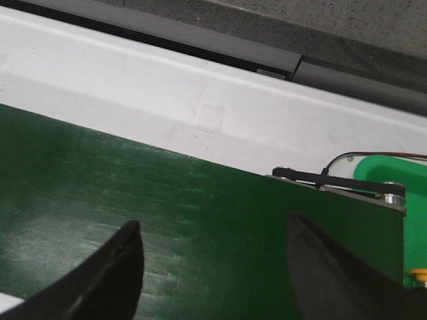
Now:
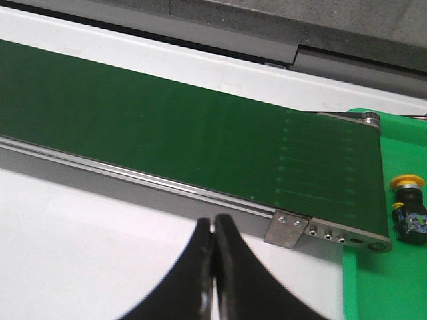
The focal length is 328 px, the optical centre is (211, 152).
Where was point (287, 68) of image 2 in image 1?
[286, 78]
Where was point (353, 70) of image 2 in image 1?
[372, 85]
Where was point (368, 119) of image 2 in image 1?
[390, 197]
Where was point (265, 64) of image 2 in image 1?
[258, 72]
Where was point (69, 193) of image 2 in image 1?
out of view
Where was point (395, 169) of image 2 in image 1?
[416, 240]
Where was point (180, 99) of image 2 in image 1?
[130, 172]
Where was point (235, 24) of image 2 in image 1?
[217, 25]
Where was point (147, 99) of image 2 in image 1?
[81, 174]
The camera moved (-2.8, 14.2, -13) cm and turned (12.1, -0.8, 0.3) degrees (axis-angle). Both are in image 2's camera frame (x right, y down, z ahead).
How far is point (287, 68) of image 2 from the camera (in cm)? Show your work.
Same point in image 1: (286, 78)
Lens distortion: small
Corrected for the turn = (286, 78) rotated by (-12.1, 0.8, -0.3) degrees = (289, 148)
Parallax in y = 148 - 68 = 80 px
Pixels from centre = 148 - 152 = -4 px
Depth = (focal length * move down - pixels from centre * move ahead) / parallax = (328 * 14.2 - (-4) * (-13)) / 80 = (4657.6 - 52) / 80 = 4605.6 / 80 = 57.6 cm
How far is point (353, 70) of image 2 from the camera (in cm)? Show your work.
Same point in image 1: (372, 85)
Lens distortion: small
Corrected for the turn = (372, 85) rotated by (-12.1, 0.8, -0.3) degrees = (374, 154)
Parallax in y = 154 - 70 = 84 px
Pixels from centre = 154 - 152 = 2 px
Depth = (focal length * move down - pixels from centre * move ahead) / parallax = (328 * 14.2 - 2 * (-13)) / 84 = (4657.6 - (-26)) / 84 = 4683.6 / 84 = 55.8 cm
